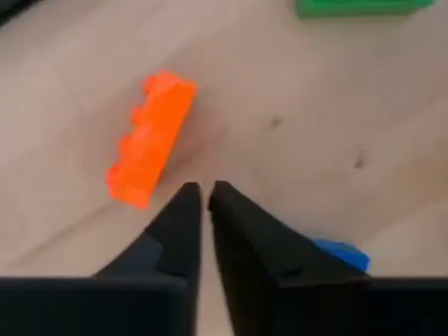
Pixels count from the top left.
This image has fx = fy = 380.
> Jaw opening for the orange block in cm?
2.3
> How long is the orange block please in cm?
6.6
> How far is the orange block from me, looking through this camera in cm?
18.0
